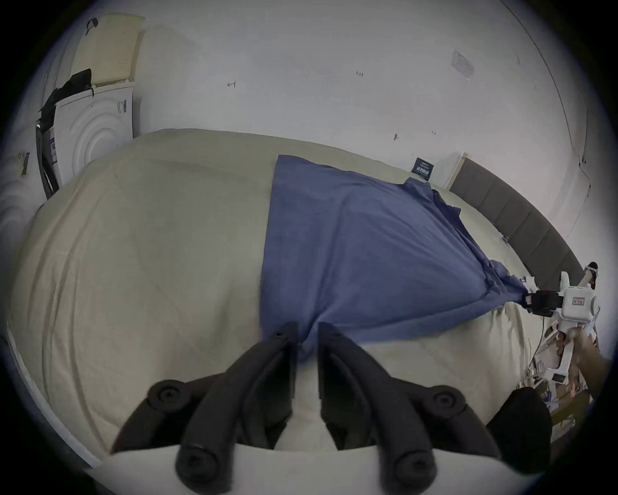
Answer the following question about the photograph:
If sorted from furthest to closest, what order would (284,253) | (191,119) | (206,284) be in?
(191,119), (284,253), (206,284)

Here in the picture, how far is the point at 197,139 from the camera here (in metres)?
0.549

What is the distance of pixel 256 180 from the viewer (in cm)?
33.8

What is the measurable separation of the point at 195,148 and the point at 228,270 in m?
0.511

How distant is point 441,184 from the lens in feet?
3.710

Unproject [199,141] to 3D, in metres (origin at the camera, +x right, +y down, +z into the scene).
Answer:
(-0.404, -0.391, 0.518)

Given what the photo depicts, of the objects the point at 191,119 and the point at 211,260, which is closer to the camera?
the point at 211,260

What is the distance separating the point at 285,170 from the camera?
1.274 ft

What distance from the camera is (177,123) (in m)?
0.699

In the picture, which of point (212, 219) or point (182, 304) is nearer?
point (182, 304)

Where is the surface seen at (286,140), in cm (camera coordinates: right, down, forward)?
(-11.2, -54.1, 80.7)

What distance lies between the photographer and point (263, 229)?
23.9 centimetres

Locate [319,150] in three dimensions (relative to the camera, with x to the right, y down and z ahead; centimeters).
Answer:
(4.4, -44.1, 74.3)

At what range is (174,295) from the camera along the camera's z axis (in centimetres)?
14.1

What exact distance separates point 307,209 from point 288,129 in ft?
2.654

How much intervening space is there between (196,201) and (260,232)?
0.128 metres

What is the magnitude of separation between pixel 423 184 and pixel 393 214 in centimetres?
31.3

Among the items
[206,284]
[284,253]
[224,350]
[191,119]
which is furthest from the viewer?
[191,119]

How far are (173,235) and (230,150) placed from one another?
39.9 centimetres

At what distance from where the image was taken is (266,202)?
0.287m

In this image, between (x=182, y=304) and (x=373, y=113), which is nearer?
(x=182, y=304)

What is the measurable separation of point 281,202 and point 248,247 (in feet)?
0.373

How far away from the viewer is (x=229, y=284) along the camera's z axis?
168 millimetres
